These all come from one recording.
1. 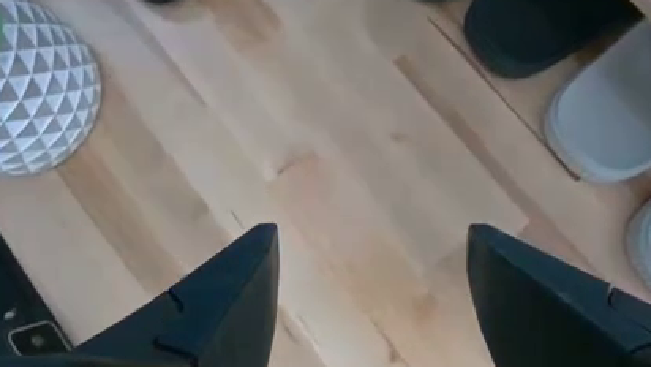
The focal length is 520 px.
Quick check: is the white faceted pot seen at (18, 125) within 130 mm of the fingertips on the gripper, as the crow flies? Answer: no
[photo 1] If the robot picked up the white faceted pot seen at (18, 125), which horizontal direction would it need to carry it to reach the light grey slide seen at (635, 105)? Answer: right
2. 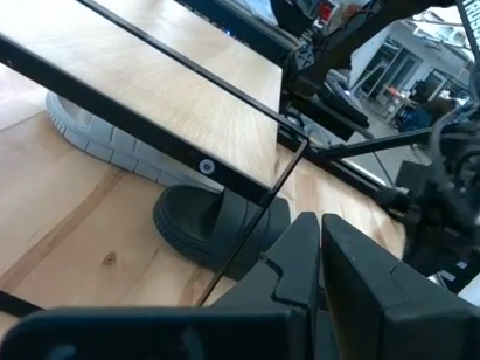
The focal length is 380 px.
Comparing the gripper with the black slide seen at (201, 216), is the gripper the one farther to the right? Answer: yes
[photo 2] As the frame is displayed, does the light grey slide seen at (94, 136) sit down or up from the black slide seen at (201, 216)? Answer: up
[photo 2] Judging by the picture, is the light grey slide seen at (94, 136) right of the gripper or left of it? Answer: left
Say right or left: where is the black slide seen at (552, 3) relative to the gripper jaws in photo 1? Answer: right
